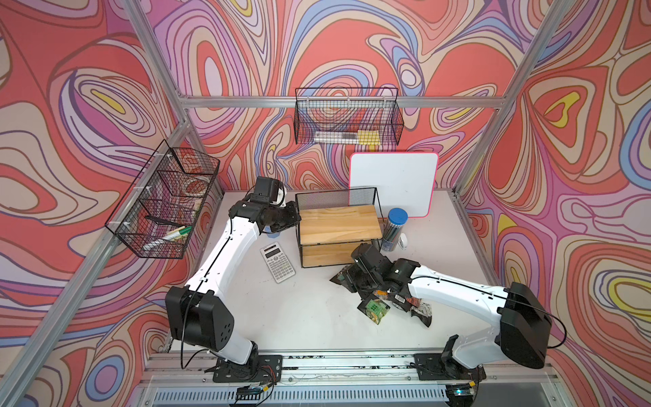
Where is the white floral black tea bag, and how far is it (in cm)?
(424, 311), 84.9 cm
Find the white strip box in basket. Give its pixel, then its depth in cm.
(323, 137), 82.9 cm
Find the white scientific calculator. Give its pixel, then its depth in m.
(279, 267), 0.950 m
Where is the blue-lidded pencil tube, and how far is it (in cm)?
(396, 217), 87.0 cm
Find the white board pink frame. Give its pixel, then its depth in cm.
(406, 181), 99.2 cm
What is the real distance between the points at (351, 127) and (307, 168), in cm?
27.2
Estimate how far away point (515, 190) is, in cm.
87.7
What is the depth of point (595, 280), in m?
0.622
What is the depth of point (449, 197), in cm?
120.7
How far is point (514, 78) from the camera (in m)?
0.853
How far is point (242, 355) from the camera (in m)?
0.618
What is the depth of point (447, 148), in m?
1.093
